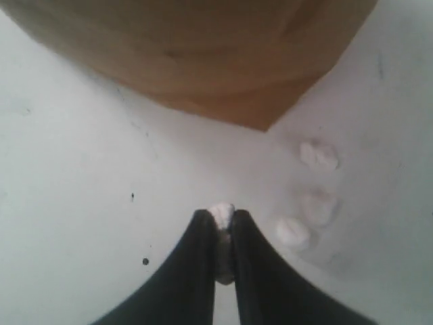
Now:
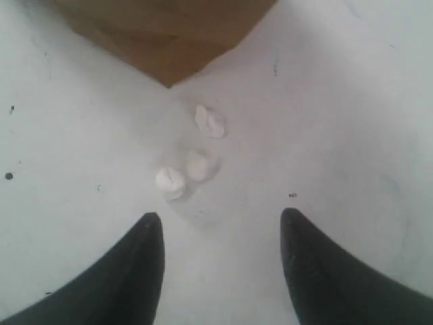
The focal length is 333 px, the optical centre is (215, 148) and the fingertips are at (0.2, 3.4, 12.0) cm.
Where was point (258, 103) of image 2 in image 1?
[368, 119]
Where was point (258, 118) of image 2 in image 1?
[373, 136]
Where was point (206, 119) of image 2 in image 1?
[314, 156]
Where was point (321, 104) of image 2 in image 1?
out of view
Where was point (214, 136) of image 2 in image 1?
[326, 171]
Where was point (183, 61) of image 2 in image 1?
[274, 104]
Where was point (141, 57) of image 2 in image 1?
[232, 113]
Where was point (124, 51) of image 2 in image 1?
[215, 112]
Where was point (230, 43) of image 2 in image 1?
[322, 70]
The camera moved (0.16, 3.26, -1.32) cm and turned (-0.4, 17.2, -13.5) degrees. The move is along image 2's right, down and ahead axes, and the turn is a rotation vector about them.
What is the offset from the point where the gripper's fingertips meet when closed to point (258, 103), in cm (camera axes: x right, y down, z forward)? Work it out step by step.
In image 1: (368, 119)
Lens distortion: small
Corrected for the turn = (368, 119) rotated by (0.4, -17.2, 13.5) degrees = (262, 142)
Disparity in y = 142 - 103 = 39 px
Pixels from centre = 142 - 148 = -6 px
Depth = (focal length · move down - pixels from centre · move ahead) / disparity = (333 · 3.26 - (-6) · (-1.32)) / 39 = (1085.58 - 7.92) / 39 = 1077.66 / 39 = 27.6 cm
Right of the camera = (x - centre x) · depth / focal length = (258 - 215) · 27.6 / 333 = 3.6 cm
Down from the camera = (y - centre y) · depth / focal length = (103 - 148) · 27.6 / 333 = -3.7 cm
Offset = (right, down, depth) - fingertips = (3.6, -3.7, 27.6) - (0.2, 3.4, 12.0) = (3.4, -7.1, 15.6) cm
Between the fingers? no
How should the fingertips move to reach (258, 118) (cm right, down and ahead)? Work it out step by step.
In image 1: (373, 136)
Lens distortion: small
Corrected for the turn = (373, 136) rotated by (0.4, -17.2, 13.5) degrees = (263, 158)
Disparity in y = 158 - 118 = 40 px
Pixels from centre = 158 - 148 = 10 px
Depth = (focal length · move down - pixels from centre · move ahead) / disparity = (333 · 3.26 - 10 · (-1.32)) / 40 = (1085.58 - (-13.2)) / 40 = 1098.78 / 40 = 27.5 cm
Right of the camera = (x - centre x) · depth / focal length = (258 - 215) · 27.5 / 333 = 3.6 cm
Down from the camera = (y - centre y) · depth / focal length = (118 - 148) · 27.5 / 333 = -2.5 cm
Offset = (right, down, depth) - fingertips = (3.6, -2.5, 27.5) - (0.2, 3.4, 12.0) = (3.4, -5.9, 15.5) cm
Between the fingers? no
